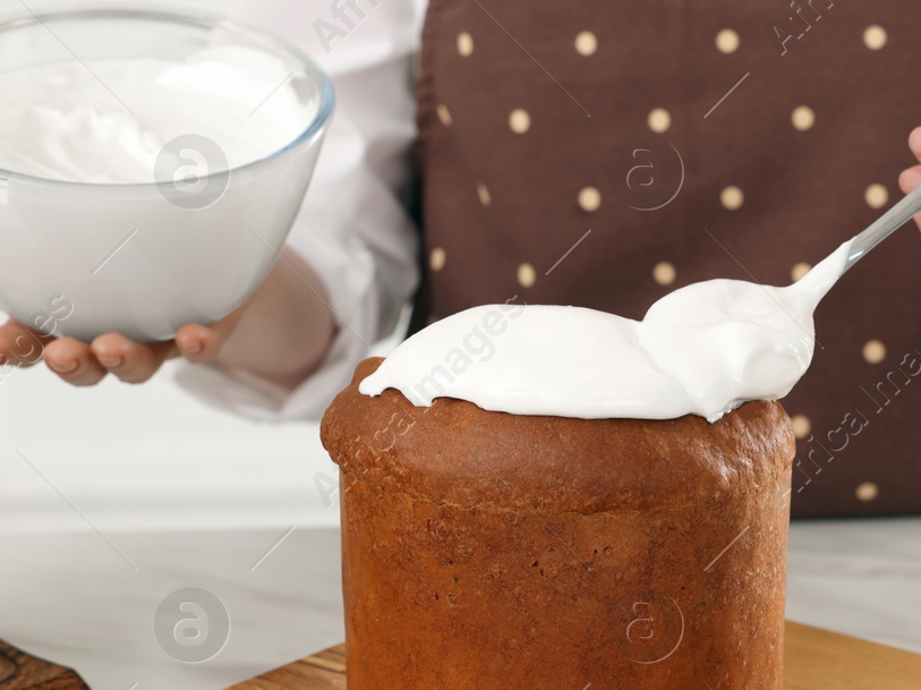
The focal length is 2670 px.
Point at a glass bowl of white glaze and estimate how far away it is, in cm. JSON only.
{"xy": [113, 161], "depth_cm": 100.2}
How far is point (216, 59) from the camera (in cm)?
106.8
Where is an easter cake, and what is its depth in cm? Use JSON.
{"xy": [561, 598], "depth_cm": 90.1}
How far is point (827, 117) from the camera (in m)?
1.285
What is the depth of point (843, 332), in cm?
129.9
